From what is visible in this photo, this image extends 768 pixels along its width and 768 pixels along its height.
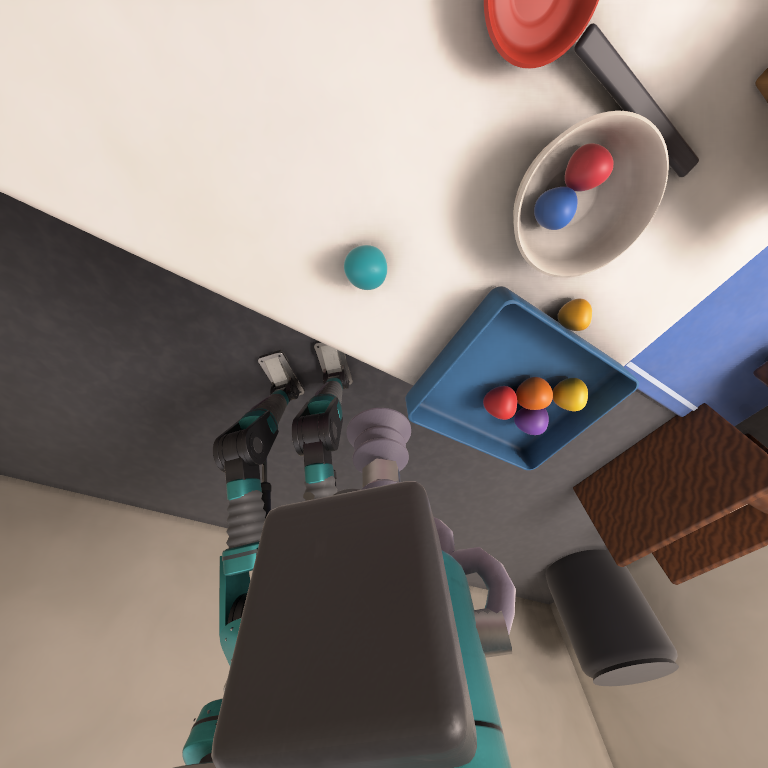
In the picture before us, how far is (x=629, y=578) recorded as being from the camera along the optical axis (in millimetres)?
2085

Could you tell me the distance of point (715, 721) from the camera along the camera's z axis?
1781 millimetres

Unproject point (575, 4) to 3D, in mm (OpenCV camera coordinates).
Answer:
(107, -213, 195)

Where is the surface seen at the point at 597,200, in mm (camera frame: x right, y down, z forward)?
(159, -136, 258)

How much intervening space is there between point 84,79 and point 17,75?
0.037 meters

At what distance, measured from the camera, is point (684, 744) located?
184.1 cm

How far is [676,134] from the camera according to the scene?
23.6 cm

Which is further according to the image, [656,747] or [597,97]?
[656,747]

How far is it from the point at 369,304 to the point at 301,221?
8.5 cm

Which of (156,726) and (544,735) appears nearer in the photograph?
(156,726)

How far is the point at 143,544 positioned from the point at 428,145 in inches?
77.89

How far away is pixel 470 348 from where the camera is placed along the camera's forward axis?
0.337 m

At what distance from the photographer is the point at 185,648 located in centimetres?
141.7

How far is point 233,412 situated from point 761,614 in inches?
109.40

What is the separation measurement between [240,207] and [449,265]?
0.166 metres

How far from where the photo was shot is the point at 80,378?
122.6 centimetres

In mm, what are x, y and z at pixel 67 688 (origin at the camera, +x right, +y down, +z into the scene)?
(-1078, 1037, 1186)

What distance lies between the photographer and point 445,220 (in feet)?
0.881

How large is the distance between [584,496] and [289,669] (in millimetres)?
2012

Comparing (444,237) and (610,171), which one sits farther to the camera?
(444,237)

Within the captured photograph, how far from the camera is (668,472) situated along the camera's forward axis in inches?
57.00

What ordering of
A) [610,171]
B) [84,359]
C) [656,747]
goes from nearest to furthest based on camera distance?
[610,171]
[84,359]
[656,747]

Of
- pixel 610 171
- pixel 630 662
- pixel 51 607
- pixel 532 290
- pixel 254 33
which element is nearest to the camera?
pixel 254 33
